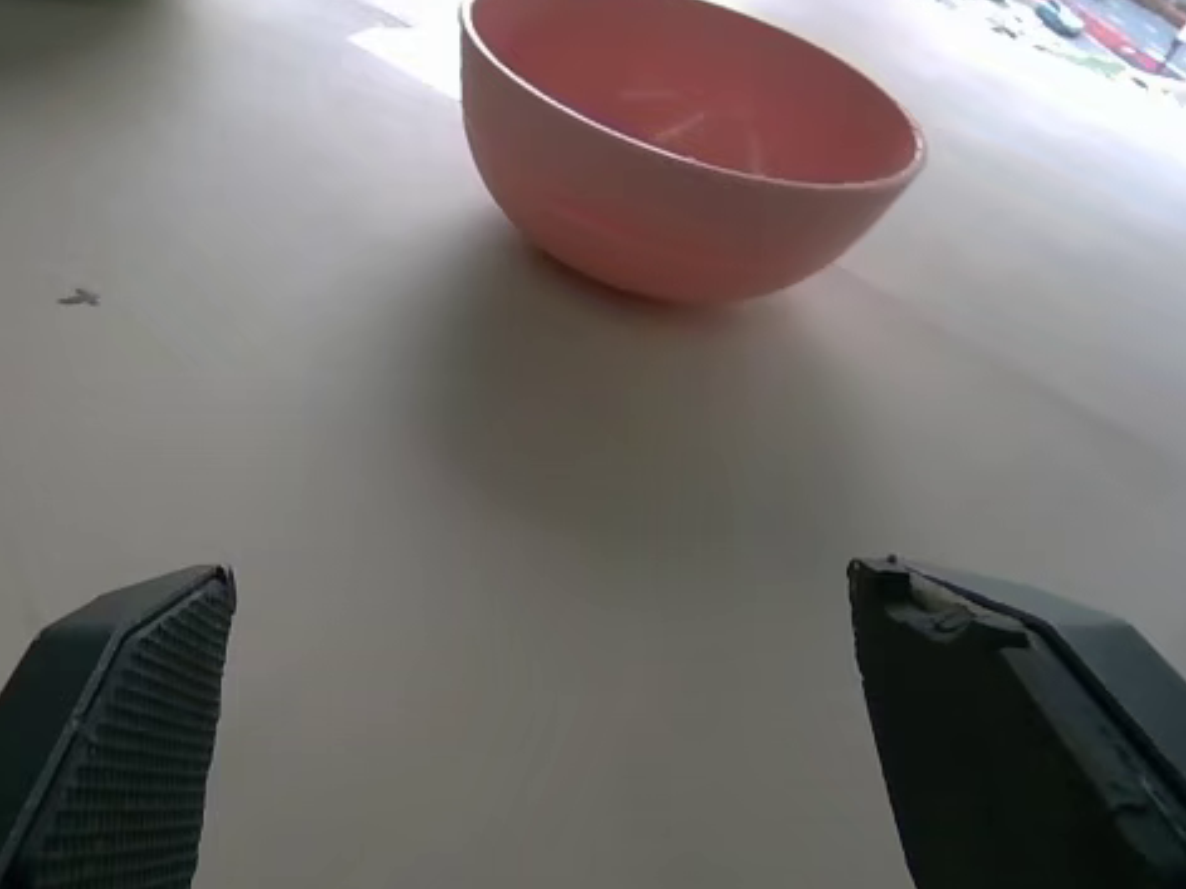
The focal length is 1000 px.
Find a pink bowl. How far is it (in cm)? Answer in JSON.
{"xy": [644, 99], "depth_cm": 31.3}
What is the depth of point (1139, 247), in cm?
39.1
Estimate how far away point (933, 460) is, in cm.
25.0
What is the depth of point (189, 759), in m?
0.087
